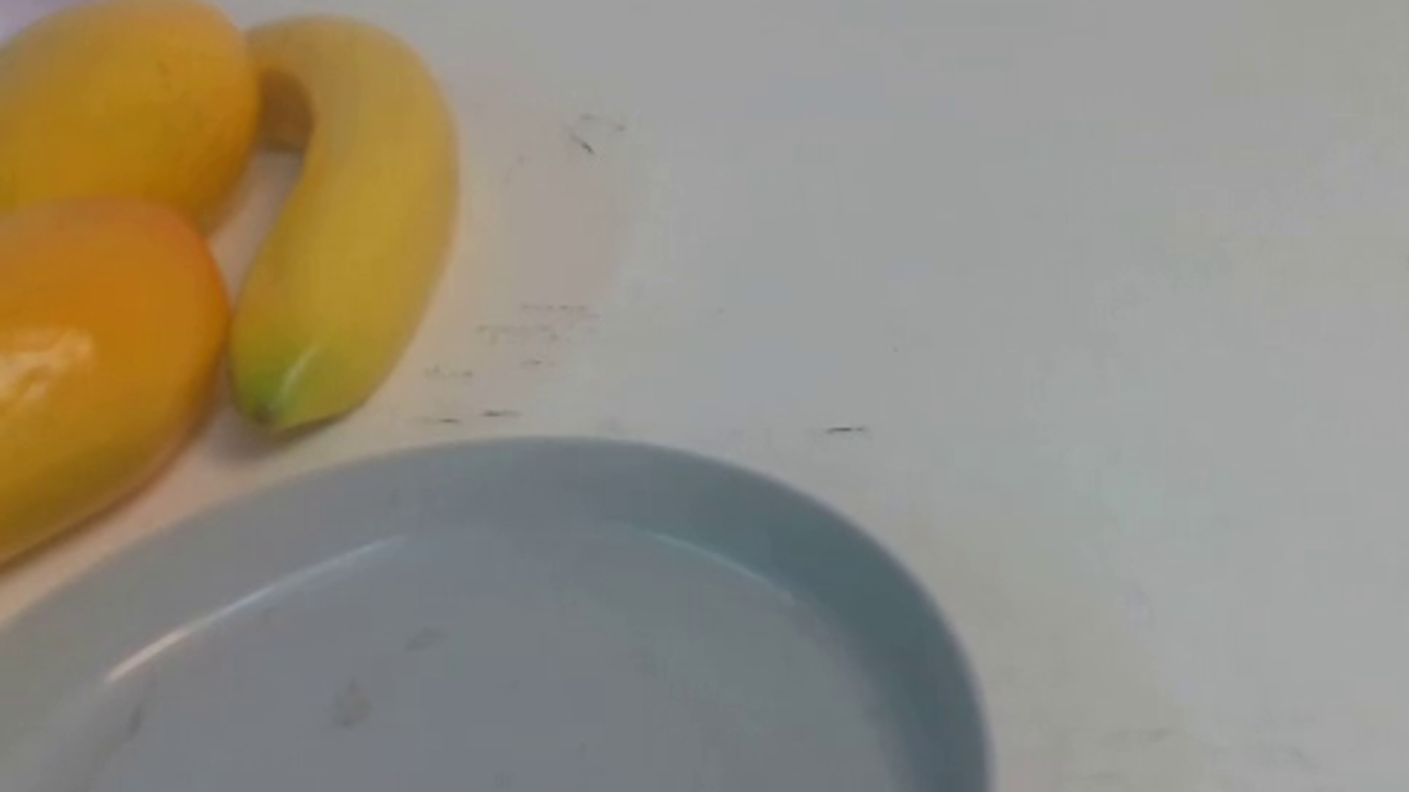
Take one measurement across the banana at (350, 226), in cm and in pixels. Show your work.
Real span ≈ 3.7 cm
Endpoints: (271, 223), (451, 232)
Span in pixels = √((451 - 271)² + (232 - 223)²) = 180 px
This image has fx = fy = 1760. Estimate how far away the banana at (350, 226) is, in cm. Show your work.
Distance = focal length · real span / span in pixels = 1760 · 3.7 / 180 = 36.2 cm
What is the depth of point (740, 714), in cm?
29.4
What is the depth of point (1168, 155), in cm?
42.4
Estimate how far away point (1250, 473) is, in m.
0.333
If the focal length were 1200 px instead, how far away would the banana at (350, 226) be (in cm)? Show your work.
Distance = focal length · real span / span in pixels = 1200 · 3.7 / 180 = 24.7 cm
